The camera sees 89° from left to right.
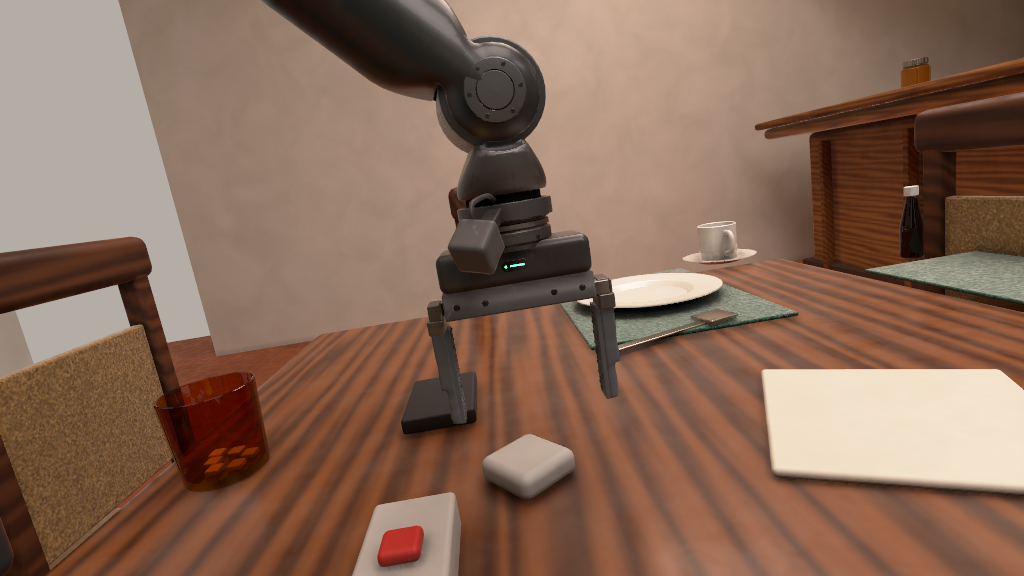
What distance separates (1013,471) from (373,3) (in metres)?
0.51

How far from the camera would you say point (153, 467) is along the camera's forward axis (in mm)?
925

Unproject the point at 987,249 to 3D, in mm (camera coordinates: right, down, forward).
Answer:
(811, -66, 887)

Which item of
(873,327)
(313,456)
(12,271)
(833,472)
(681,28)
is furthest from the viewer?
(681,28)

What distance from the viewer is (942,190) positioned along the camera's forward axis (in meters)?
0.95

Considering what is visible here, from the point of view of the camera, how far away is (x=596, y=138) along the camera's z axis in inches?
167.63

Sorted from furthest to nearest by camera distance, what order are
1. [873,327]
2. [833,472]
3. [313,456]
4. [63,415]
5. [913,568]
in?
[63,415] → [873,327] → [313,456] → [833,472] → [913,568]

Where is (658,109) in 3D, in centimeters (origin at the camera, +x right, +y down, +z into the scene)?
(119.6, -145.7, 424.5)

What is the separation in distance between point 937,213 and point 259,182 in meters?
4.32

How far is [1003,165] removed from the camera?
2.42 meters

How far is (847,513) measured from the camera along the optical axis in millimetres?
337

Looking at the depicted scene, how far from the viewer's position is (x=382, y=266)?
4.34 metres

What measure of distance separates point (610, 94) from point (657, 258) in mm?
1412

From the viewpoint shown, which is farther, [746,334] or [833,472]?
[746,334]

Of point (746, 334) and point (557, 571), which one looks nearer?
point (557, 571)

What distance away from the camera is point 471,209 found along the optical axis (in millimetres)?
299

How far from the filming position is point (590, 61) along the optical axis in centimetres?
414.7

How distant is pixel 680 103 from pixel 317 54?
2.90 m

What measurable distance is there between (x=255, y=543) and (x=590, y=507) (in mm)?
262

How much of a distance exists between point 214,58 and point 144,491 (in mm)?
4413

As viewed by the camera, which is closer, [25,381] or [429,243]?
[25,381]

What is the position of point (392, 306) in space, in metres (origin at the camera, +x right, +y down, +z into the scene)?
(-1.013, 0.157, 4.410)

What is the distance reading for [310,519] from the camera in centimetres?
42.7
